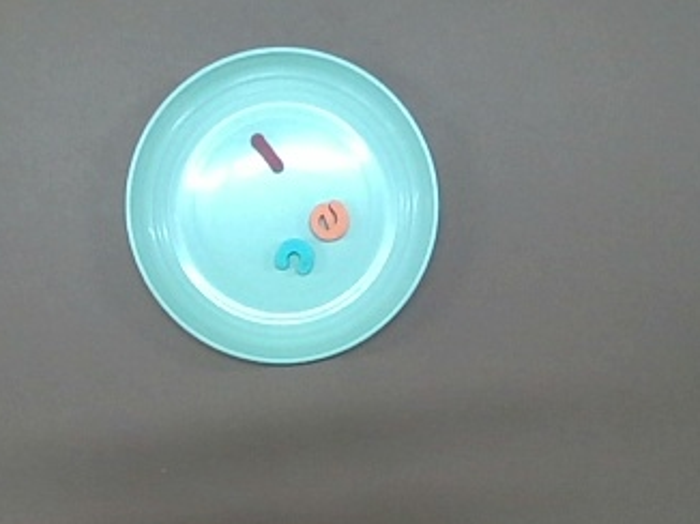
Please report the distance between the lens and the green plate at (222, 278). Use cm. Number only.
54.3
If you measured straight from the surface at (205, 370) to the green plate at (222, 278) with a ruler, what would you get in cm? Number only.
6.4
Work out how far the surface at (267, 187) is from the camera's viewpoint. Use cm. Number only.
54.7
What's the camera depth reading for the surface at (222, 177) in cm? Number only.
54.3
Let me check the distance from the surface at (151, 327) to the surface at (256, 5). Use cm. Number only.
22.1
